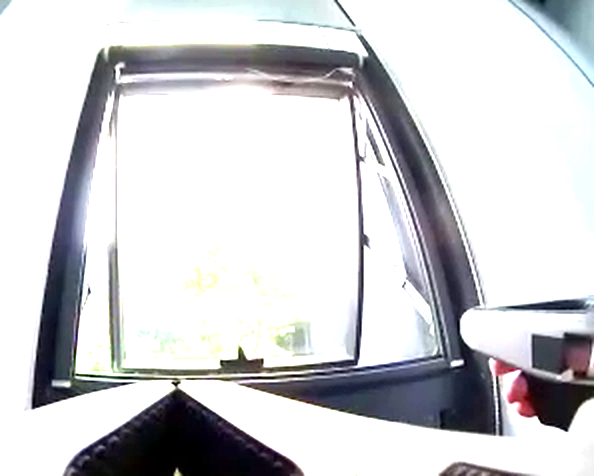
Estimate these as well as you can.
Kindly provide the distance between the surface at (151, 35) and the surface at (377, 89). approx. 24.0 inches
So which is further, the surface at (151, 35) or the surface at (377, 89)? the surface at (377, 89)
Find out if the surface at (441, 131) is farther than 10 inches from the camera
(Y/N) Y
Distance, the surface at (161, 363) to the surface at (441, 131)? approx. 34.2 inches
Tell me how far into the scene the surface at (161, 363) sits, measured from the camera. approx. 28.1 inches
